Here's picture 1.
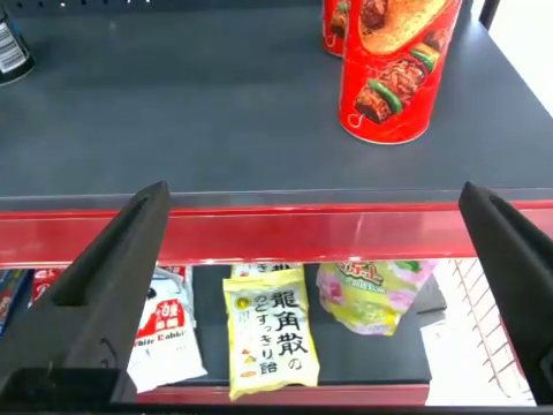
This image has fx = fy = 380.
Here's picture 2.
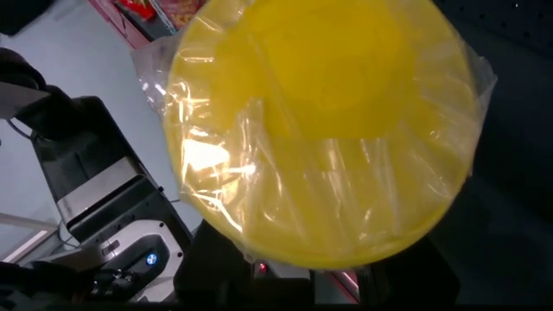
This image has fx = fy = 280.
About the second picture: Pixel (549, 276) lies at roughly 9.4in from the camera.
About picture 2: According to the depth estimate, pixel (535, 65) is 12.2in from the camera.
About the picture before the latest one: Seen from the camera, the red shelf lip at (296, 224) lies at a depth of 10.1in.
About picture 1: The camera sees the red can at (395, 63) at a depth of 9.4in.
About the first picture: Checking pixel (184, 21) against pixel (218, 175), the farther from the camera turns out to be pixel (184, 21).
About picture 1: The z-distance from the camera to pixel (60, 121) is 12.1in.
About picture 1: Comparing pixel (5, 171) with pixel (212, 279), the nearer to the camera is pixel (5, 171).
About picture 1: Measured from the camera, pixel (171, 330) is 23.7in away.
